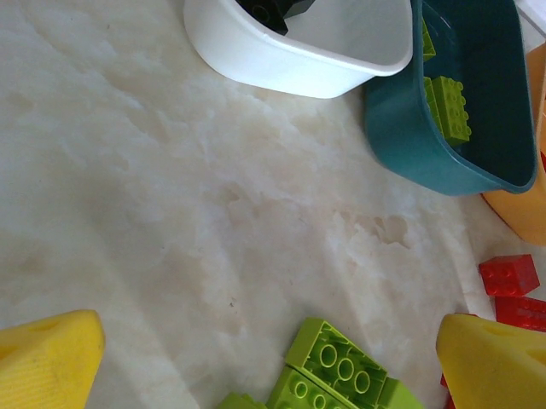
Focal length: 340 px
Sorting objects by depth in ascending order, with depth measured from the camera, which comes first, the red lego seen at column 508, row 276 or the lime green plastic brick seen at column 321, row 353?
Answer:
the lime green plastic brick
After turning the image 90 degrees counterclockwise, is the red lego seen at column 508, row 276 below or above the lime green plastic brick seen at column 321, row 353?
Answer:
above
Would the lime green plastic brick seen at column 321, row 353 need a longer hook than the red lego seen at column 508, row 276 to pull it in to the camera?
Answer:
no
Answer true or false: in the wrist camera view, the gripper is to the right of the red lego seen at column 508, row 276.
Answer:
false
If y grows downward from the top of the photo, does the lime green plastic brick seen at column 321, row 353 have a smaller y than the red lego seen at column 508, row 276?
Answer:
no
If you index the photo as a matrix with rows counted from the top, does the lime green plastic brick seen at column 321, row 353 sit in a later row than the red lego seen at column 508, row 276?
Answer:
yes
